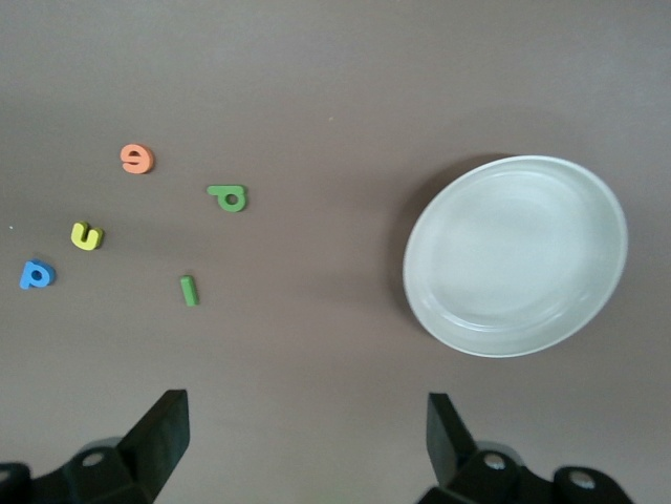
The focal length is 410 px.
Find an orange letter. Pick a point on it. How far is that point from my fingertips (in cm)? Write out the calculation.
Where the fingertips would meet: at (311, 401), depth ≈ 16.4 cm
Orange letter: at (136, 156), depth ≈ 35.3 cm
Ahead = object depth − fingertip depth = 35.3 − 16.4 = 18.9 cm
Right of the fingertips ≈ -16.5 cm
Down from the fingertips ≈ -14.4 cm
Distance = √(ahead² + right² + down²) = √(18.9² + (-16.5)² + (-14.4)²) = 28.9 cm
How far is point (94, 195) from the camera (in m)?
0.374
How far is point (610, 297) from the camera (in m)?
0.406
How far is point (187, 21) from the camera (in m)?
0.321
